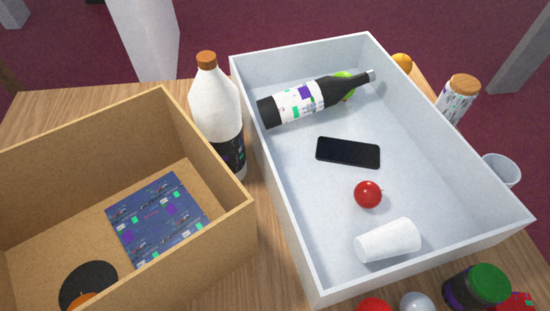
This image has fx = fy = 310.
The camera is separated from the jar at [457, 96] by 0.708 m.
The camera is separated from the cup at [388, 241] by 0.552 m.
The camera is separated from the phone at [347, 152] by 0.737 m.
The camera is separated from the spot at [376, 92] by 0.879 m.
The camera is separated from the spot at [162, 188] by 0.650 m.
